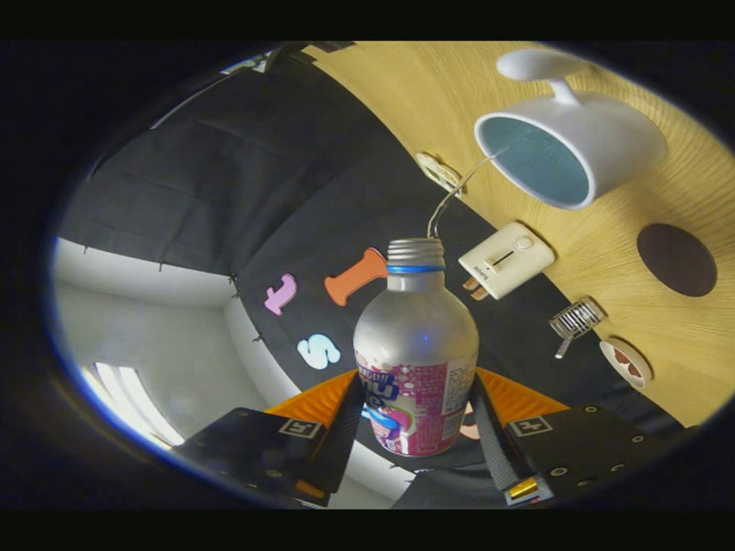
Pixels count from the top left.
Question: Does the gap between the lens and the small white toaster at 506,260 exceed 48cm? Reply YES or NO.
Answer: NO

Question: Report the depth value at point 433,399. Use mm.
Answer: 98

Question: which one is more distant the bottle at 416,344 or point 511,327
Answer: point 511,327

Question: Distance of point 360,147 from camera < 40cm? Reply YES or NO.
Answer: NO

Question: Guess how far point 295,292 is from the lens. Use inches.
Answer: 37.9

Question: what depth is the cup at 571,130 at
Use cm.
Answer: 5.3

